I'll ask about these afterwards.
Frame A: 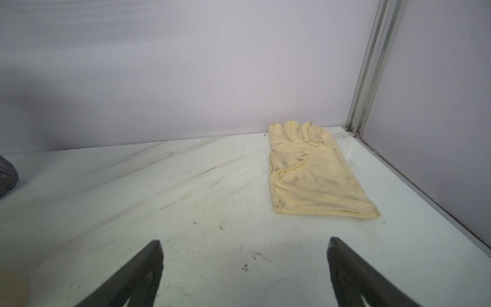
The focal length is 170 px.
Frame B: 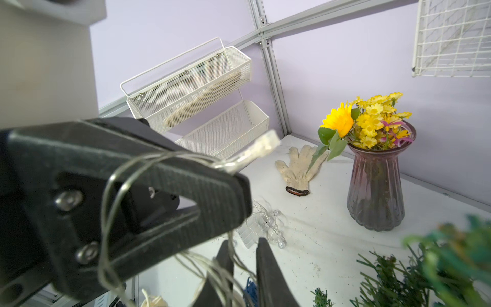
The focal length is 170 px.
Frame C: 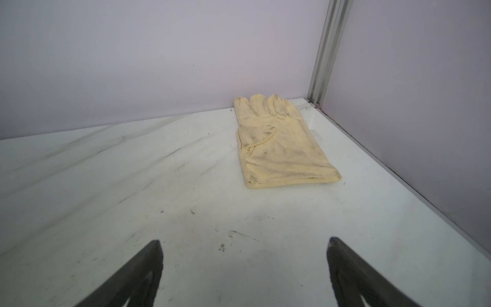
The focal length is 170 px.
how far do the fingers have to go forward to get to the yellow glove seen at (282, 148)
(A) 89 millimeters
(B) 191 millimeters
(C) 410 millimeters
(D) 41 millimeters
B
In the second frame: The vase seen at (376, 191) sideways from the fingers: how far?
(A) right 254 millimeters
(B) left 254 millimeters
A
